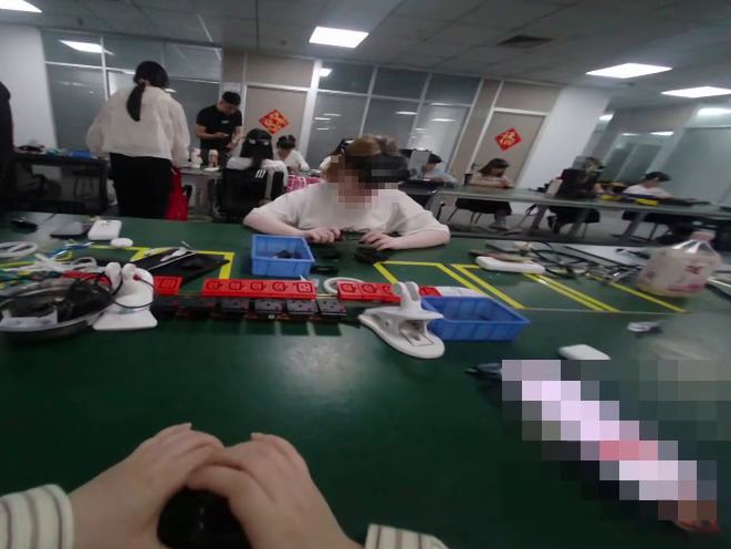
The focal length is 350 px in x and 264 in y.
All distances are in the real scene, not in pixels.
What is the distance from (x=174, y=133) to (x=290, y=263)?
5.454 feet

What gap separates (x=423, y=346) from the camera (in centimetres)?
56.0

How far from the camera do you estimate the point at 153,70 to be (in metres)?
1.502

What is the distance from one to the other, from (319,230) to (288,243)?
0.120m

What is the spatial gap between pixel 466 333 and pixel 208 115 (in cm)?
369.1

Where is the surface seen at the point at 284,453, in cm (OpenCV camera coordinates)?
(-6.0, 17.0, 26.0)

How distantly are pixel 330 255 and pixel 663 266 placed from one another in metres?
0.795

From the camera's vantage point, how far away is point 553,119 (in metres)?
6.662

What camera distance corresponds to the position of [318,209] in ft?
3.747

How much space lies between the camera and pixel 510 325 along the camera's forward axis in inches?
24.70

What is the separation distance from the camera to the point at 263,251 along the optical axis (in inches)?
32.45

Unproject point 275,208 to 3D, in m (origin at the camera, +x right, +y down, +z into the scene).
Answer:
(-0.298, -0.290, 1.093)

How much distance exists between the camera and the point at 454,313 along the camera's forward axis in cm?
68.5

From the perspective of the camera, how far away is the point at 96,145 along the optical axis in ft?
5.289

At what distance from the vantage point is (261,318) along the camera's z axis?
1.746ft

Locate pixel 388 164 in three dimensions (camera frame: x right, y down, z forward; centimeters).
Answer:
(6.0, -40.0, 95.5)

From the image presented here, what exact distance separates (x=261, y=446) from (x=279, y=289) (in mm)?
358

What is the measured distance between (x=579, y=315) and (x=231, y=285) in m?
0.692
